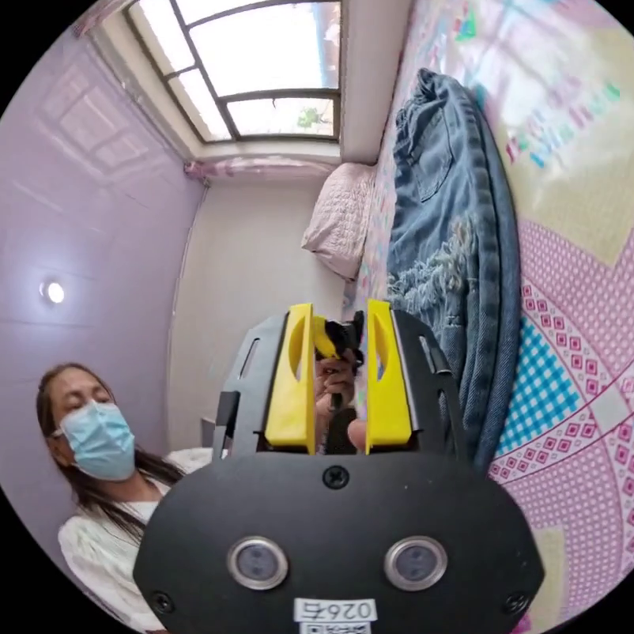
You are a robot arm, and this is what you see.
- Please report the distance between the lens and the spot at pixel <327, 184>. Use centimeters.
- 188.3 cm.
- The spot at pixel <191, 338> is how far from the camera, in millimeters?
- 2538 mm.
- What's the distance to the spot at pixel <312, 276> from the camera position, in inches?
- 94.2 in.
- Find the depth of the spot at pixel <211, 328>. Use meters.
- 2.510 m.
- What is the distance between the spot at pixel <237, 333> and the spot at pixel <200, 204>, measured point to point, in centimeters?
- 177.2 cm.
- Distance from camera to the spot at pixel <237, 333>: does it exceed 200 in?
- No.
